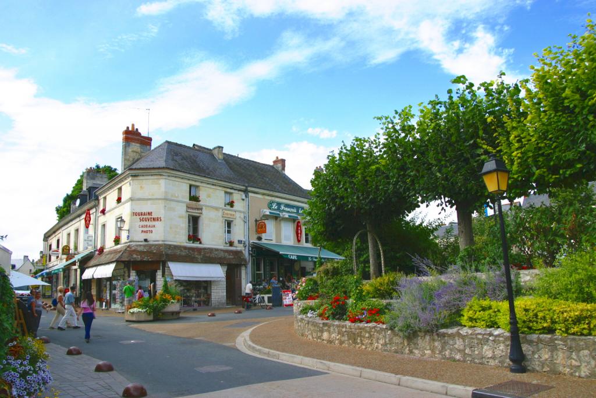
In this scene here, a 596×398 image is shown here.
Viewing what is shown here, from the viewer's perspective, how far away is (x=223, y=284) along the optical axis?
26.3 m

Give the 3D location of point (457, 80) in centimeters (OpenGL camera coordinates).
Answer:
(405, 301, -1160)

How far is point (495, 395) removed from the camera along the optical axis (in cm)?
557

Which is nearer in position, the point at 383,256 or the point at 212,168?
the point at 383,256

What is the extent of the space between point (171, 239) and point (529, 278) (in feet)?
62.9

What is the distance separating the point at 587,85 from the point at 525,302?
4.20m

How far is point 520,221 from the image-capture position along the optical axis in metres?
13.2

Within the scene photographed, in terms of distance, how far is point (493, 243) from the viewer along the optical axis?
12.7 meters

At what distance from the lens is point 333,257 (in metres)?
30.2

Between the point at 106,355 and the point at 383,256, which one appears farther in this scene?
the point at 383,256

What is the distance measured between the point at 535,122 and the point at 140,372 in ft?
29.3

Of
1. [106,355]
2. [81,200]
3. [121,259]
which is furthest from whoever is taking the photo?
[81,200]

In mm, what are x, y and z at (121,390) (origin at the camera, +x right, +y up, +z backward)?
(-2499, -2710, -6473)

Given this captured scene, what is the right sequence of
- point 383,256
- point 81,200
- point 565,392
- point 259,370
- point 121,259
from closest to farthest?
point 565,392 < point 259,370 < point 383,256 < point 121,259 < point 81,200

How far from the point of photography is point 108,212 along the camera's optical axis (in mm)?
27469

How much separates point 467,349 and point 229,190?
2168cm

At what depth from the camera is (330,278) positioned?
13.7 meters

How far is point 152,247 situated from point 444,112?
17323mm

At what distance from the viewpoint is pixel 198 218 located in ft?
86.0

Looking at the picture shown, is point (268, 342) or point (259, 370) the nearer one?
point (259, 370)

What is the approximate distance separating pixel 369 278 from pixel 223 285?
1171 centimetres

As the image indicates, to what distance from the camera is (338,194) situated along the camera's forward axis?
14.7 metres

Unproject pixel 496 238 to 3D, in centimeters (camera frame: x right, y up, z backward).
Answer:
(556, -111, -1276)
